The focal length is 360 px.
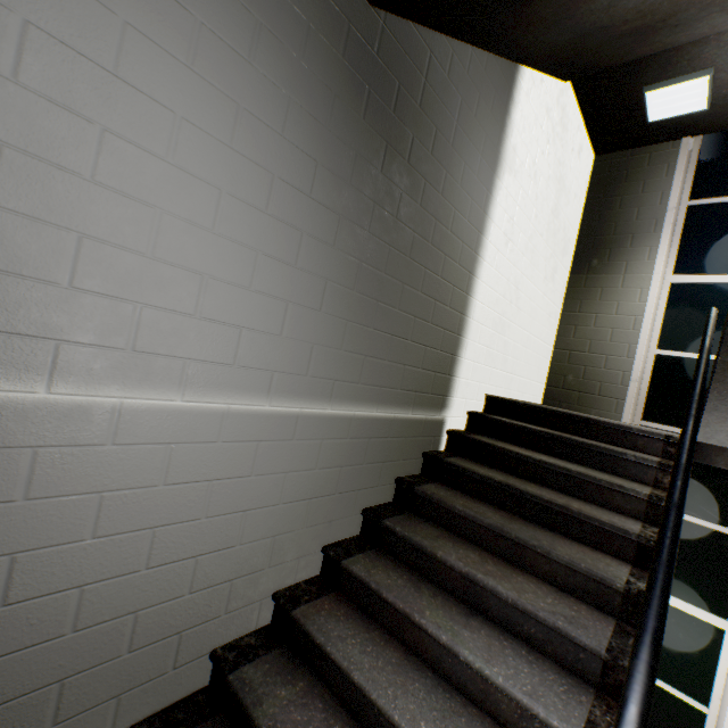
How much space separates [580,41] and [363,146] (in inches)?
84.8

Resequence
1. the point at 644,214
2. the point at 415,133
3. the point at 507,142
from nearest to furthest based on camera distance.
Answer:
the point at 415,133 → the point at 507,142 → the point at 644,214

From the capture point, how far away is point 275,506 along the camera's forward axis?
1.83 meters

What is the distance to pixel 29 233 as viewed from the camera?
1.03m

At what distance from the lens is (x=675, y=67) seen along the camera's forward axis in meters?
3.40

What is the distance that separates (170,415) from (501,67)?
3308mm

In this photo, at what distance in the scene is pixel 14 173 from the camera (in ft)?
3.25

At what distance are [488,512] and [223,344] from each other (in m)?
1.85

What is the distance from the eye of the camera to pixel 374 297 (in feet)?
6.98

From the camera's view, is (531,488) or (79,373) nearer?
(79,373)

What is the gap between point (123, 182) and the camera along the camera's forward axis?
46.1 inches

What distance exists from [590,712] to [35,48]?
279 centimetres

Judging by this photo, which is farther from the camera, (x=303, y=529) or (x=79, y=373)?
(x=303, y=529)

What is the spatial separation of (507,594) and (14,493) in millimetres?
1973

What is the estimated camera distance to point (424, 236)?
7.83 ft

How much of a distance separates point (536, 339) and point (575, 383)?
34.8 inches

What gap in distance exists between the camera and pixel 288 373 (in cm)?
176

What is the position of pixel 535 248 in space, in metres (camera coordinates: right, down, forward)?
(1.80, -1.21, 3.82)

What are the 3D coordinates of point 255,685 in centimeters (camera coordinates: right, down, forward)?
(-47, 138, 156)

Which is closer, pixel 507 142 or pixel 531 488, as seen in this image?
pixel 531 488

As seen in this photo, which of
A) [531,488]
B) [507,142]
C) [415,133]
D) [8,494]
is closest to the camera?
[8,494]

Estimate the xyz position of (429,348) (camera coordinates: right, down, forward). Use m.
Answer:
(0.47, -0.11, 2.64)

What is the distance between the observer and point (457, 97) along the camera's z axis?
2410 millimetres
